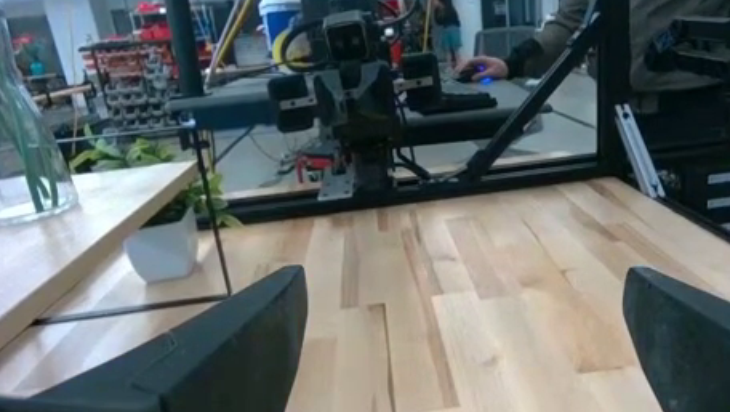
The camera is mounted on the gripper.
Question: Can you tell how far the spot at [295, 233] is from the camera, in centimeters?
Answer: 64.1 centimeters

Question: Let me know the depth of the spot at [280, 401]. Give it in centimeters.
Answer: 9.4 centimeters

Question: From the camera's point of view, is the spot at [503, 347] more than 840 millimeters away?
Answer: nope

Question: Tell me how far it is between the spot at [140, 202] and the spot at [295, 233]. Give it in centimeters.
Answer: 17.3 centimeters

